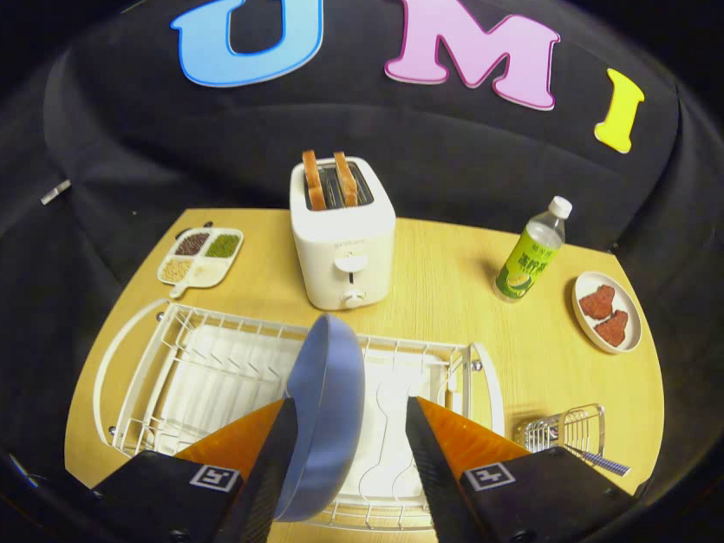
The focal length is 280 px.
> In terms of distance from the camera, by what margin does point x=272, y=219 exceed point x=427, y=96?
154 mm.
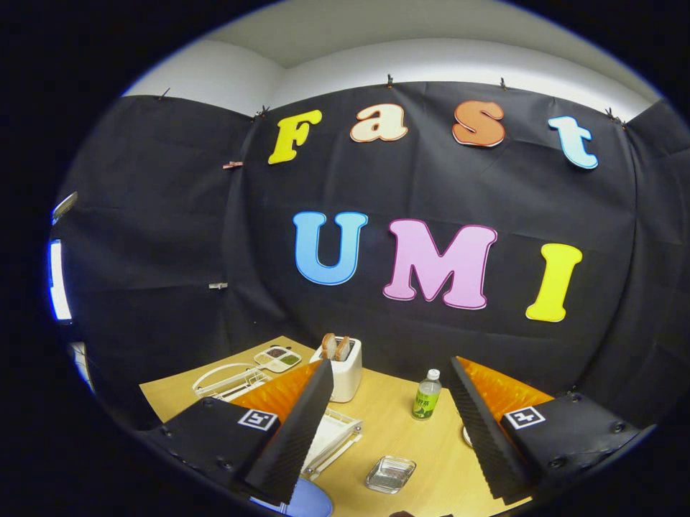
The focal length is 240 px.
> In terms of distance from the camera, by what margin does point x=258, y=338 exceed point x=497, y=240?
546 mm.
